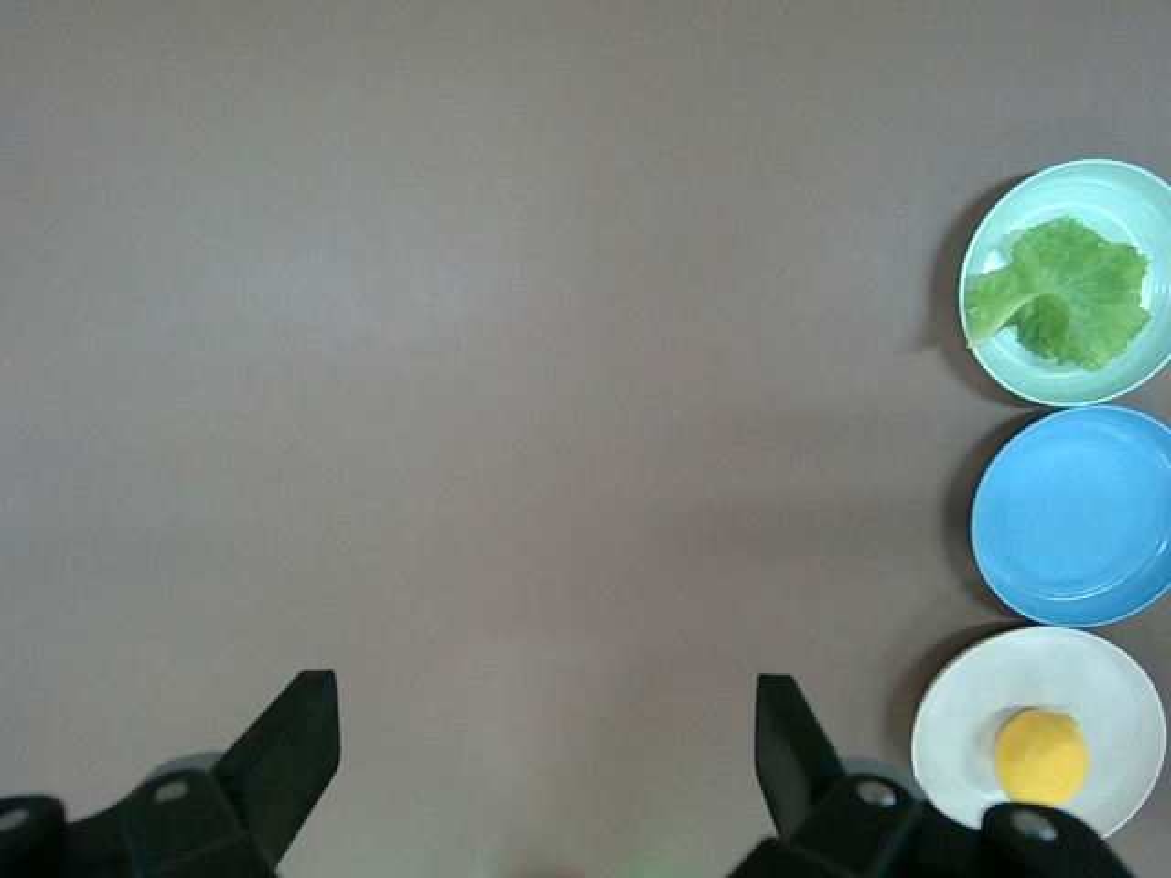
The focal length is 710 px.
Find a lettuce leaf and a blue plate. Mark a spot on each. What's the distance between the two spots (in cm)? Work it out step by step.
Lettuce leaf: at (1067, 291), depth ≈ 58.2 cm
Blue plate: at (1071, 511), depth ≈ 62.8 cm
Offset across the image ≈ 18.9 cm
Depth offset = 62.8 - 58.2 = 4.6 cm
Straight-line distance = sqrt(offset across the image^2 + depth offset^2) = sqrt(18.9^2 + 4.6^2) = 19.5 cm
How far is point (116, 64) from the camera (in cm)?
58.7
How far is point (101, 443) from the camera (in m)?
0.64
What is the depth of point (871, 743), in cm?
67.0
